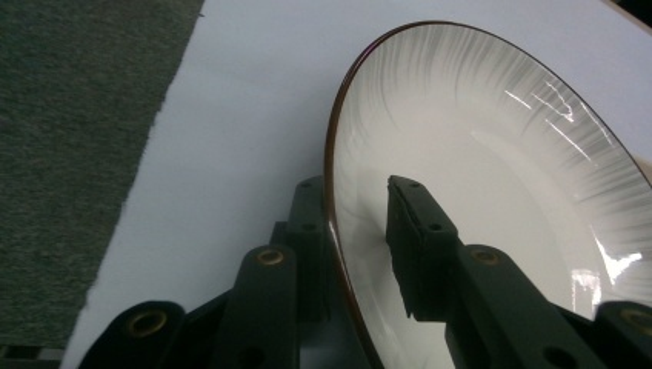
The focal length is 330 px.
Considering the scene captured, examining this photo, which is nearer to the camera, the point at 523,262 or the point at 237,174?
the point at 237,174

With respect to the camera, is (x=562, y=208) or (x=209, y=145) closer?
(x=209, y=145)

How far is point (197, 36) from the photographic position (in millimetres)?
125

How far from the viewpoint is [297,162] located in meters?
0.121

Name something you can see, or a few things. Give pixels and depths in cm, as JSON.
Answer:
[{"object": "plate", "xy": [498, 154], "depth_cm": 16.0}]

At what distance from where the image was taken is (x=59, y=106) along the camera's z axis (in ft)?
2.258

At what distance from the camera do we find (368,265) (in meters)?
0.097

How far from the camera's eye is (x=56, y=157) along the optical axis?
2.140ft

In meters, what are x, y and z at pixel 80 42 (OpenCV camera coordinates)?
(-0.561, -0.325, 0.758)

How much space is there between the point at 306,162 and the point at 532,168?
4.67 inches

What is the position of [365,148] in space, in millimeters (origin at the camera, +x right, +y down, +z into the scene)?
(13, -11, 109)

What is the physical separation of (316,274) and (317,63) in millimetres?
104

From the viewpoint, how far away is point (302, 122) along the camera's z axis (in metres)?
0.129

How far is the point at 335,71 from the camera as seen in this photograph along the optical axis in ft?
0.485

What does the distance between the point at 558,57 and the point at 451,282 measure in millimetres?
271

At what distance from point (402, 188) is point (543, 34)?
26.0cm

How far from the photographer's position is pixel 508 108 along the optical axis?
163 mm
